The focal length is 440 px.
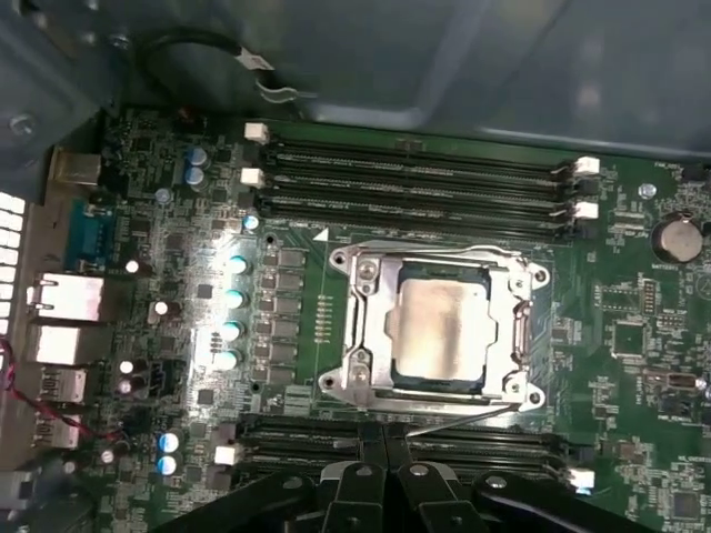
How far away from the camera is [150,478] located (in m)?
0.189

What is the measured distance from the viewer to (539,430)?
200 mm

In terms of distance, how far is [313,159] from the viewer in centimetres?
20.3

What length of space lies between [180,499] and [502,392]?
0.148 m

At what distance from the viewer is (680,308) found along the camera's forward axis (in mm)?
209

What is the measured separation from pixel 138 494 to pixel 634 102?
0.852ft

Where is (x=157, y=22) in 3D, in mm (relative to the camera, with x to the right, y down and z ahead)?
(-65, -82, 144)

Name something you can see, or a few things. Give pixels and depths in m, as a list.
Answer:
- green motherboard (622, 334): 0.207 m

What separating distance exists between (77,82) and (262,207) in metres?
0.078

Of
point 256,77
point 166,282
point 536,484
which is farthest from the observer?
point 166,282

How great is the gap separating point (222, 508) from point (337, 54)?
147 millimetres

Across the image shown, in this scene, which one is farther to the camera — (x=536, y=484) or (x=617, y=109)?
(x=617, y=109)

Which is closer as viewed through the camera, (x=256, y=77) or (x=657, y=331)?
(x=256, y=77)

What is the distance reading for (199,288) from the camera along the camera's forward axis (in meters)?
0.196

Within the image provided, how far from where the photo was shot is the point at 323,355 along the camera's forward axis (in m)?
0.197

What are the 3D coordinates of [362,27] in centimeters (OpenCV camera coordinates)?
(0.3, -7.9, 14.2)

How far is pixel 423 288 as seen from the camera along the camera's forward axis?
19.5cm

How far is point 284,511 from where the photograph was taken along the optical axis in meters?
0.098
